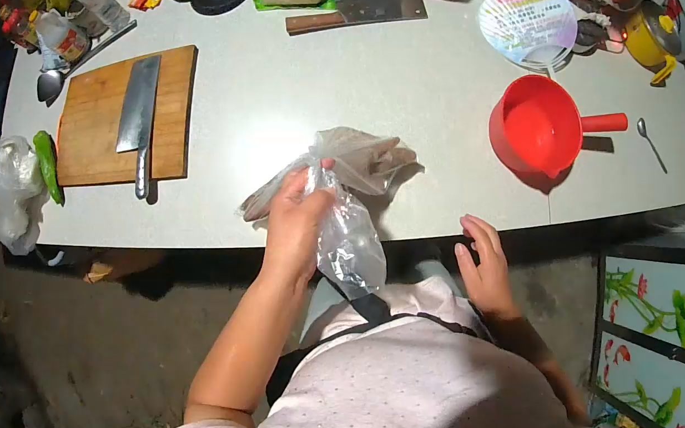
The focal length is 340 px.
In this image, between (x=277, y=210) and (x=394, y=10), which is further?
(x=394, y=10)

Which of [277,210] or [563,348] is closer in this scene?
[277,210]

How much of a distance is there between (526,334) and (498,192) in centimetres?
28.5

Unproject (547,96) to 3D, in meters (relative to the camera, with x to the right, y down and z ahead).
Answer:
(0.371, -0.208, 0.507)

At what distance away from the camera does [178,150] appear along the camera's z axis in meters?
0.589

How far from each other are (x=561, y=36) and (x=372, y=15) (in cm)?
40.9

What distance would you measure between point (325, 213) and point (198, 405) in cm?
24.9

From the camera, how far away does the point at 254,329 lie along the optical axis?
0.301 metres

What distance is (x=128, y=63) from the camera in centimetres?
60.3

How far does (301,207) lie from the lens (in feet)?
1.058

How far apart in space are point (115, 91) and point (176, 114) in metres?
0.201

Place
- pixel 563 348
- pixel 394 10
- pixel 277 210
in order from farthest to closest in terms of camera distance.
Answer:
pixel 563 348 > pixel 394 10 > pixel 277 210

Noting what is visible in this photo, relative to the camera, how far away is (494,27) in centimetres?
58.1

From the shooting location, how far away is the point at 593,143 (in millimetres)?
570

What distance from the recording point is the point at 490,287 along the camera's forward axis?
41.0 centimetres

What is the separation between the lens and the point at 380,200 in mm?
598

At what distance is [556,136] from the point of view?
56.2cm

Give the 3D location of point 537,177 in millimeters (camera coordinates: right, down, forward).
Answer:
(375, -66, 578)

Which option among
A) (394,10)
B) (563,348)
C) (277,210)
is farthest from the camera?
(563,348)

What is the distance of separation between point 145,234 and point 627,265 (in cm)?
163.0

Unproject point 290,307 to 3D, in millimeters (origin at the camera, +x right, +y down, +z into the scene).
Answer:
(-51, 92, 323)

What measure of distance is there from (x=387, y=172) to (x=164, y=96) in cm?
46.6
